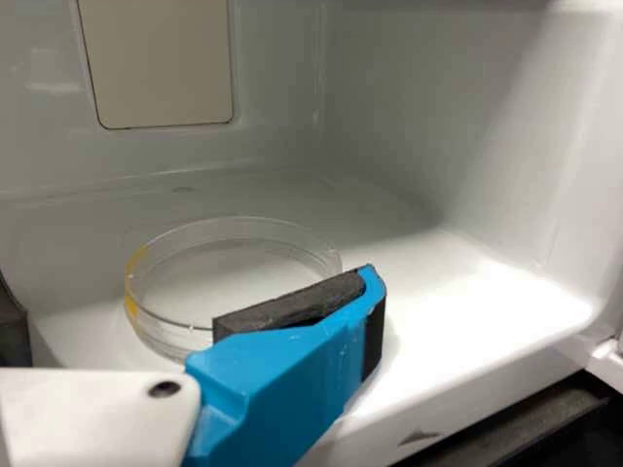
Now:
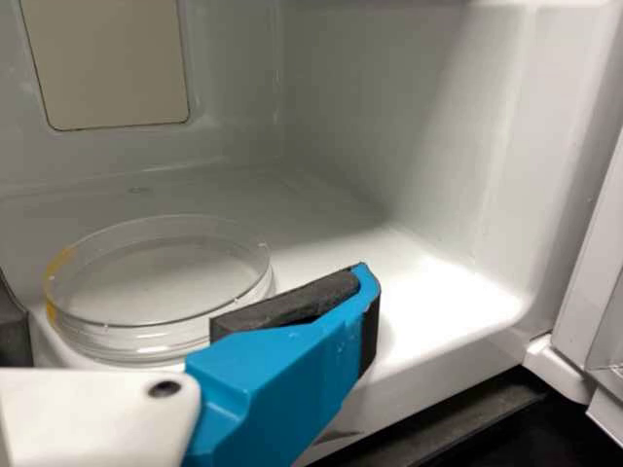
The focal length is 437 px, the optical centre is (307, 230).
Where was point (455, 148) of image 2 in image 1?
[522, 152]
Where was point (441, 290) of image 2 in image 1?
[506, 294]
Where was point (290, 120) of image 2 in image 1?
[332, 120]
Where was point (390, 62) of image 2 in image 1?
[451, 65]
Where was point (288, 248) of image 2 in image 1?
[344, 249]
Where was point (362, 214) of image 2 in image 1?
[411, 216]
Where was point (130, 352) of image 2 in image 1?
hidden
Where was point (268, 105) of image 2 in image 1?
[309, 106]
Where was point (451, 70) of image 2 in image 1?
[521, 74]
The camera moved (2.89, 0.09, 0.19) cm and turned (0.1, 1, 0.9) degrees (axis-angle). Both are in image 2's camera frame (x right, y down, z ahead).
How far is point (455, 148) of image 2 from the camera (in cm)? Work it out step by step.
Match in image 1: (522, 152)
Lens distortion: small
Corrected for the turn = (522, 152) rotated by (-0.1, -1, -0.9) degrees = (511, 150)
Parallax in x = 511 - 455 = 56 px
Pixels from centre = 511 - 307 = 204 px
Depth = (focal length × move right - pixels from centre × move ahead) / parallax = (437 × 2.89 - 204 × 0.19) / 56 = (1262.93 - 38.76) / 56 = 1224.17 / 56 = 21.9 cm
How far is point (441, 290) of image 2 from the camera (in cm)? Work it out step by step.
Match in image 1: (506, 294)
Lens distortion: small
Corrected for the turn = (506, 294) rotated by (-0.1, -1, -0.9) degrees = (498, 291)
Parallax in x = 498 - 441 = 57 px
Pixels from centre = 498 - 307 = 191 px
Depth = (focal length × move right - pixels from centre × move ahead) / parallax = (437 × 2.89 - 191 × 0.19) / 57 = (1262.93 - 36.29) / 57 = 1226.64 / 57 = 21.5 cm
